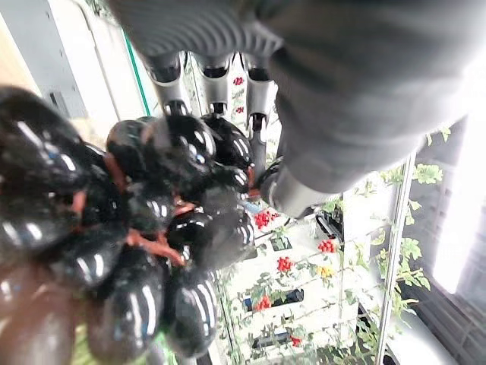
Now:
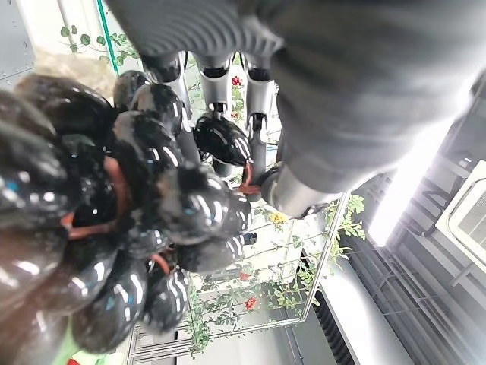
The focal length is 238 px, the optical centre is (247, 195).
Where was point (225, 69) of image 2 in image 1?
on the gripper
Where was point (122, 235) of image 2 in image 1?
moved
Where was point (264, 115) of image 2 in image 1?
on the gripper
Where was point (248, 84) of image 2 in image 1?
on the gripper
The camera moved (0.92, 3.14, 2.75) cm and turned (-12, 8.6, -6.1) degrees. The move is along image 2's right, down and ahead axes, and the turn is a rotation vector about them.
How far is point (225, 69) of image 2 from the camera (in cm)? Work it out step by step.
Match in image 1: it moves with the camera, so can't triangulate
Estimated depth ≈ 14.4 cm
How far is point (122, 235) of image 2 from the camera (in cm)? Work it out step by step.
Match in image 1: it moved, so can't triangulate
Estimated depth ≈ 8.3 cm
